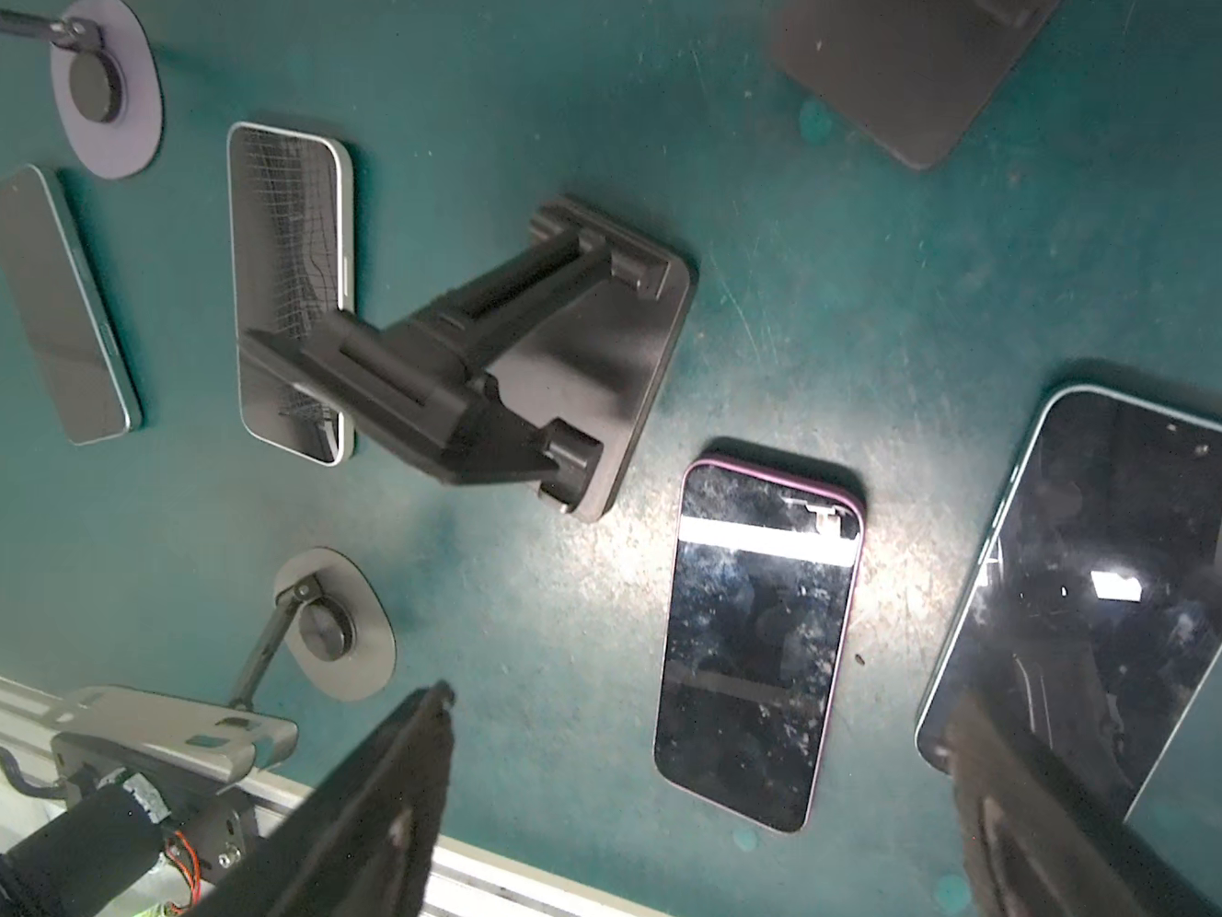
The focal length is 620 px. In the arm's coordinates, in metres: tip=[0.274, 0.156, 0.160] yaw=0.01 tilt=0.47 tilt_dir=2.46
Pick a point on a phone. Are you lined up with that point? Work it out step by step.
Phone: at (769, 547)
Going straight down, the gripper lands at: (838, 445)
Gap right in the picture ≈ -0.023 m
Gap up in the picture ≈ -0.038 m
Picture right, in the arm's axes = (cos(yaw), sin(yaw)) = (cos(0.01), sin(0.01)) = (1.000, 0.010)
Picture up, in the arm's axes = (-sin(yaw), cos(yaw)) = (-0.010, 1.000)
Move = gap right × picture right + gap up × picture up = -0.023 × (1.000, 0.010) + (-0.038) × (-0.010, 1.000) = (-0.023, -0.038) m
Target = tip + move = (0.274, 0.156) + (-0.023, -0.038) = (0.251, 0.118) m
Length of the move = √((-0.023)² + (-0.038)²) = 0.044 m
Lined up (within 0.02 m)? 0.044 ≥ 0.02, so no
